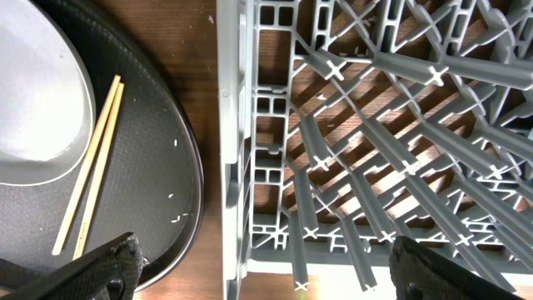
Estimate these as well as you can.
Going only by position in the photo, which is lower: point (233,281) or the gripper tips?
Point (233,281)
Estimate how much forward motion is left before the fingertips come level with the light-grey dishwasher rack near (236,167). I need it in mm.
79 mm
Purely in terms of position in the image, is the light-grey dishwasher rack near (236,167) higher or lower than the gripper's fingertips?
Higher
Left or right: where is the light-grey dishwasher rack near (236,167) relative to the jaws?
Left
